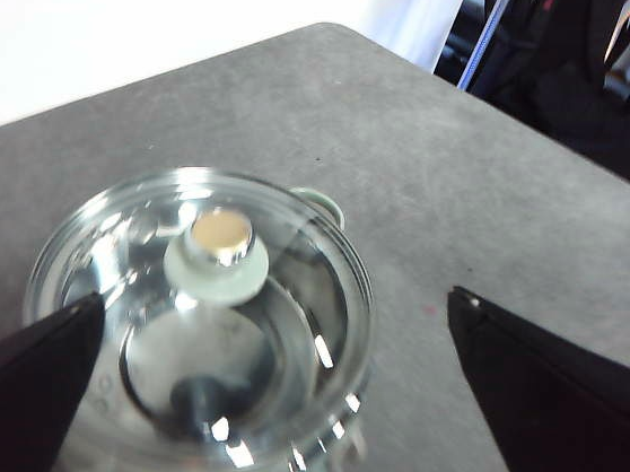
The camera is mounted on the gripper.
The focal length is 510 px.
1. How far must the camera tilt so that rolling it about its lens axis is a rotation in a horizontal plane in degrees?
44
